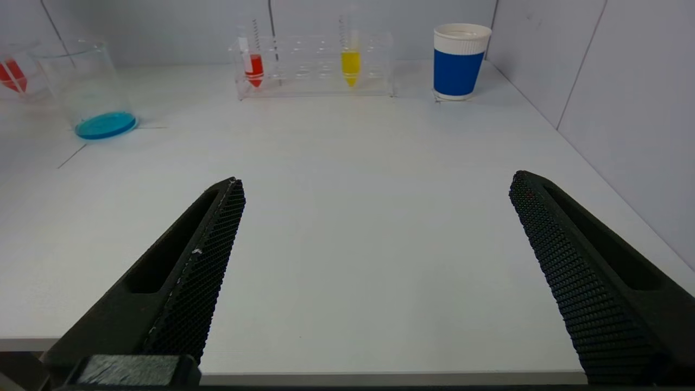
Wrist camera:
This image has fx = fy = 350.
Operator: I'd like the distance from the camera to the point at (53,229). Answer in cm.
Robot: 31.8 centimetres from the camera.
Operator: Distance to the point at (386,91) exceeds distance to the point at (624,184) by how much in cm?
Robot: About 20.7 centimetres further away.
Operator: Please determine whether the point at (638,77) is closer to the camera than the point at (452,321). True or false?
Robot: false
